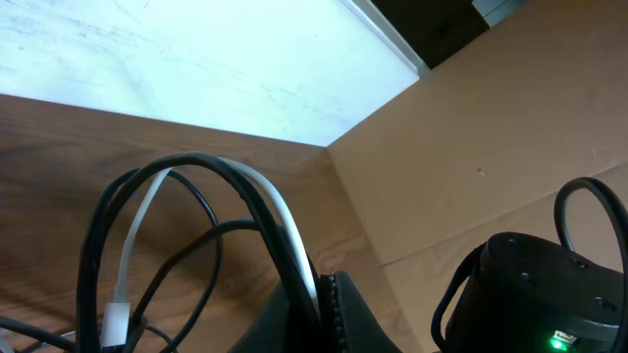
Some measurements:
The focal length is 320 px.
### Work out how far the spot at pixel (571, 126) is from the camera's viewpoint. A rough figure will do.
69 centimeters

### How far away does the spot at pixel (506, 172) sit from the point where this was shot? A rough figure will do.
76 centimeters

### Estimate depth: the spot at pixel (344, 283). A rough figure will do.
8 centimeters

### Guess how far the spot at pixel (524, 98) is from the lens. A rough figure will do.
74 centimeters

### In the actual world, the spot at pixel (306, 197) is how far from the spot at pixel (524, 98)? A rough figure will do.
57 centimeters

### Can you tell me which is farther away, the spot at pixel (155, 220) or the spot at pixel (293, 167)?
the spot at pixel (293, 167)

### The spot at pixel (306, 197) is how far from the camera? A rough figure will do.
81 centimeters

